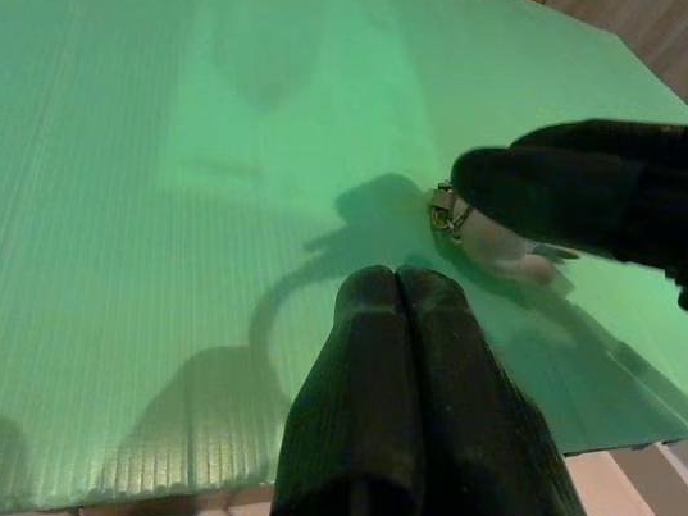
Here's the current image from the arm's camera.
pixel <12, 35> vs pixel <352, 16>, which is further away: Pixel <352, 16>.
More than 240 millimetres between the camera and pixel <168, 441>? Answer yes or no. No.
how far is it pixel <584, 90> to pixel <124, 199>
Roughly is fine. 393 millimetres.
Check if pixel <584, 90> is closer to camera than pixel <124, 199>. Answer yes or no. No.
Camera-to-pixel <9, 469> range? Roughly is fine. 116 millimetres.
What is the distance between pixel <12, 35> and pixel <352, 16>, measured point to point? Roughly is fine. 196 millimetres.
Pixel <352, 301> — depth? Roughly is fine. 83 millimetres.
